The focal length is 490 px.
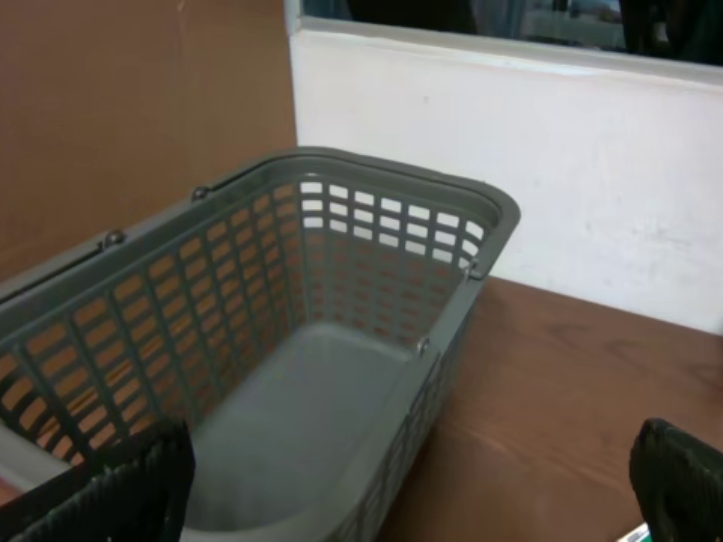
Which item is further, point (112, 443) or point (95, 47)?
point (95, 47)

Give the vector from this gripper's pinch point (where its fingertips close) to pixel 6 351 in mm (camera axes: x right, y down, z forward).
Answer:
(-247, 21, 257)

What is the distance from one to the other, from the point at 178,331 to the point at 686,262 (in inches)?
27.27

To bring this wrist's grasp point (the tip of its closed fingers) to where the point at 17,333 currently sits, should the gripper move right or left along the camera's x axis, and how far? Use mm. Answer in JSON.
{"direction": "left", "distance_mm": 244}

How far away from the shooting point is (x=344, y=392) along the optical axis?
609 mm

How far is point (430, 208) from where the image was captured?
53.3cm

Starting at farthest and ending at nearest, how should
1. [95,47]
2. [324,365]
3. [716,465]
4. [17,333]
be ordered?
[324,365] > [95,47] > [17,333] > [716,465]

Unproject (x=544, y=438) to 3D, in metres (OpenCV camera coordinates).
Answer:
(0.222, 0.204, 0.573)

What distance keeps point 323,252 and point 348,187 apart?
3.93 inches

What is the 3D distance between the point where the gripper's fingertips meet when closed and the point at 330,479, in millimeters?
460

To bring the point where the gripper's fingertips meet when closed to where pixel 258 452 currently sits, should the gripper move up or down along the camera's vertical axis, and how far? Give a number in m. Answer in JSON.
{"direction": "down", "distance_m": 0.164}

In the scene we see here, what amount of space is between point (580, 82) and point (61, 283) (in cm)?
64.2

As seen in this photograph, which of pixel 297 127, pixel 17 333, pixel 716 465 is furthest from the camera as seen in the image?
pixel 297 127

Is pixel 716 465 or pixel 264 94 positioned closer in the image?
pixel 716 465

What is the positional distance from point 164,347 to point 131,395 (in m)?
0.050

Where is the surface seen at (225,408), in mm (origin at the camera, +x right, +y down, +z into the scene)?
(-157, 160, 583)

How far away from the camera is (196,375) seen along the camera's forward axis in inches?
21.08

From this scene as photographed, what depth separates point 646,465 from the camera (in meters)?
0.085

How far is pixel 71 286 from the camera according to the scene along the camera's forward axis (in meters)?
0.387

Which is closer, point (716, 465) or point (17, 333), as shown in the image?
point (716, 465)

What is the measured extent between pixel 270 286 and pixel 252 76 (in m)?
0.345

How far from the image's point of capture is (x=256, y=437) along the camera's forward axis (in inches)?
22.05

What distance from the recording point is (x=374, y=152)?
852 millimetres

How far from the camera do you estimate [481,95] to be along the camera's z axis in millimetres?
717

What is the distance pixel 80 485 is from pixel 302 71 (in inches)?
33.86

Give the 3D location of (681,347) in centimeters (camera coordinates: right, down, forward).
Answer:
(48.3, 11.5, 69.3)

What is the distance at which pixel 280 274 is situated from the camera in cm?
62.6
